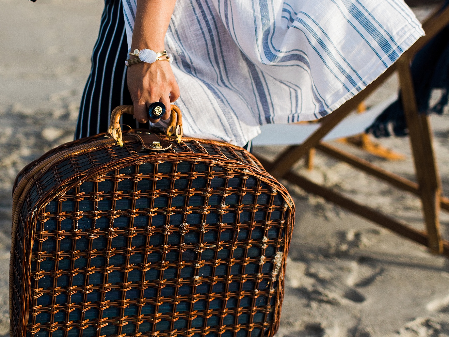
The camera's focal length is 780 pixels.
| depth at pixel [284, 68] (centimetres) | 118.1 |
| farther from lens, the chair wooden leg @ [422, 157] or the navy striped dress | chair wooden leg |
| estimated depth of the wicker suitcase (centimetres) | 111.6 |
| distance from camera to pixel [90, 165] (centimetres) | 107.3 |
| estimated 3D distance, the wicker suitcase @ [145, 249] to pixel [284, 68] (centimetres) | 34.1 |
